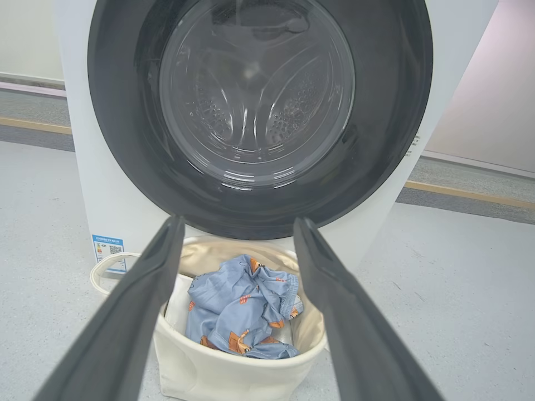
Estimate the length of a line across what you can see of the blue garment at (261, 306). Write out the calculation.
Physical size: about 19.7 cm
Opposite edges: (192, 300), (302, 311)
Size in the image = sqrt((302 - 192)^2 + (311 - 300)^2) = 111 px
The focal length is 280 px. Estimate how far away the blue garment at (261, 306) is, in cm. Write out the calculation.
Depth = focal length * physical size / size in the image = 280 * 19.7 / 111 = 49.7 cm
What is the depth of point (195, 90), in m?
0.452
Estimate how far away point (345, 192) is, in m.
0.478
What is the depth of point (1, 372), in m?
0.478
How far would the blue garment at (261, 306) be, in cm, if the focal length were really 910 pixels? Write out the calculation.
Depth = focal length * physical size / size in the image = 910 * 19.7 / 111 = 161.5 cm
